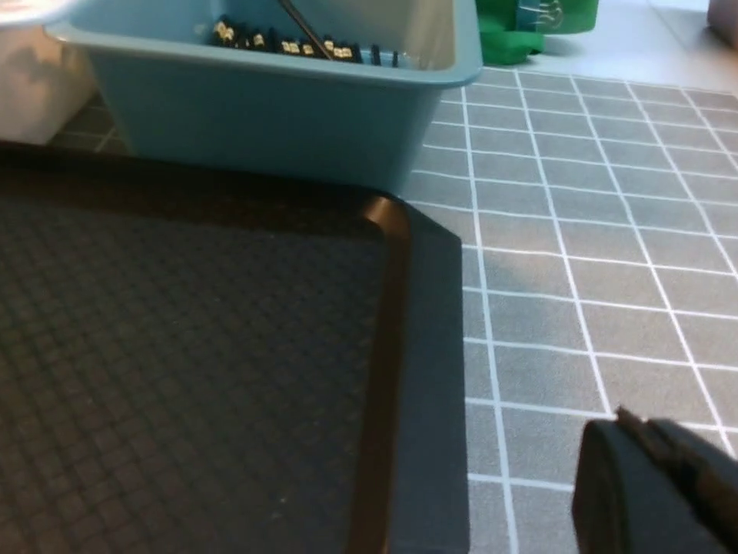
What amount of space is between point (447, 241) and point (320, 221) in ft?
0.29

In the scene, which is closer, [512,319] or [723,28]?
[512,319]

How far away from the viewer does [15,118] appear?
423 mm

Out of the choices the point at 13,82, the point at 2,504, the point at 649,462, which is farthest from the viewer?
the point at 13,82

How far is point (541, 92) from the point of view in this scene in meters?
0.59

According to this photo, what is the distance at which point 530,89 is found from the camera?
1.958ft

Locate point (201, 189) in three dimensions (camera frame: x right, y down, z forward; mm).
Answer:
(-99, -51, 414)

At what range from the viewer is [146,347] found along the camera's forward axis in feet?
1.03

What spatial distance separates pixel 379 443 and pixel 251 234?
0.518 ft

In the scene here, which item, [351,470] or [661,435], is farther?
[351,470]

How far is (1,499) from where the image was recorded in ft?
0.81

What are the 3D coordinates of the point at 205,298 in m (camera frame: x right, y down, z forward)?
(-0.080, 0.010, 0.342)

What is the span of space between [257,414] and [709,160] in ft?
1.33

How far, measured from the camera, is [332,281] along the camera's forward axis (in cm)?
36.1

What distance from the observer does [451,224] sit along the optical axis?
1.381 ft

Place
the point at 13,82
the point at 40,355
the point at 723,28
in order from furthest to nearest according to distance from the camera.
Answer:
the point at 723,28, the point at 13,82, the point at 40,355

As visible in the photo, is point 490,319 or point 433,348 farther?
point 490,319

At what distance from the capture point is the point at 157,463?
0.27 metres

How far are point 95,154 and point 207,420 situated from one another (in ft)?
0.69

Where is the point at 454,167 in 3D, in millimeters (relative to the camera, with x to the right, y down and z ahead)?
(58, -75, 476)

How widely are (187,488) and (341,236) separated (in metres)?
0.18

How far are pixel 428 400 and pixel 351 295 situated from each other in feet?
0.34

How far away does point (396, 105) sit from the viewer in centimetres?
37.1
